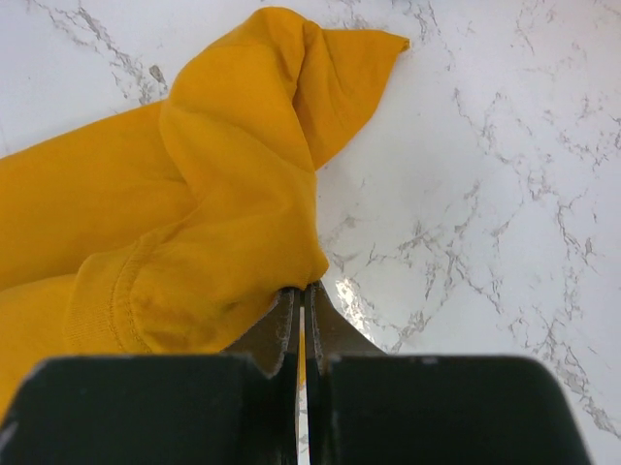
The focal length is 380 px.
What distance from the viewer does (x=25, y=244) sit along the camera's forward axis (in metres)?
0.239

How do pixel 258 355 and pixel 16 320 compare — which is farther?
pixel 16 320

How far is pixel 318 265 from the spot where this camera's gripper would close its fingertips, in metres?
0.012

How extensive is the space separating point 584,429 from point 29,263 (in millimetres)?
387

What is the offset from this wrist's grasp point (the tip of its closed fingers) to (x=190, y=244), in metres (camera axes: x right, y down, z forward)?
(-0.052, -0.016, 0.025)

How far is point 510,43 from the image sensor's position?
0.921 feet

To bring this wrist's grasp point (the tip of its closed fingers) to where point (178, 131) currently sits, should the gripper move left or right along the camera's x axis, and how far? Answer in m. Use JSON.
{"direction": "left", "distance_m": 0.067}

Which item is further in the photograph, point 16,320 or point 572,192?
point 572,192

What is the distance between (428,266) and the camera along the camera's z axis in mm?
263

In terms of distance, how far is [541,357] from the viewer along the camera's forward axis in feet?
0.859

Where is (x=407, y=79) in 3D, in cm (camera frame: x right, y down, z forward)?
(7.2, -11.2, 27.4)

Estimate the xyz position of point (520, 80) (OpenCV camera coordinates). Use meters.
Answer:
(0.157, -0.113, 0.279)

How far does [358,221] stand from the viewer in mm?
264

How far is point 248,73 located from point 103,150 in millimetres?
117

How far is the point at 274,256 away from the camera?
15.8 centimetres

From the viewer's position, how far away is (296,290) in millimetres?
129

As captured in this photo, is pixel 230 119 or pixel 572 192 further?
pixel 572 192

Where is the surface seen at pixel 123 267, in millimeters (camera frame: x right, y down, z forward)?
(-85, 16, 174)

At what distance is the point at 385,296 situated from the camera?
0.260 meters

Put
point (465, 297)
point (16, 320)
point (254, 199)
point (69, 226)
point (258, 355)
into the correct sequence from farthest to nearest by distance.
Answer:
point (465, 297) > point (69, 226) > point (16, 320) > point (254, 199) > point (258, 355)

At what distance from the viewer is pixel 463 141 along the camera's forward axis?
0.272 meters

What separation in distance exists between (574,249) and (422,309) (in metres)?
0.120

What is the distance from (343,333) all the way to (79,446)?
66mm

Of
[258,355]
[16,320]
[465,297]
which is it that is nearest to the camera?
[258,355]

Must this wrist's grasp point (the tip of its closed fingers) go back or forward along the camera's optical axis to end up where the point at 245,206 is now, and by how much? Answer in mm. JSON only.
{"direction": "forward", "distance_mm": 29}

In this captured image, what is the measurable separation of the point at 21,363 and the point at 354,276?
198mm

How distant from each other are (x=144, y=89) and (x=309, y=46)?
0.391 feet
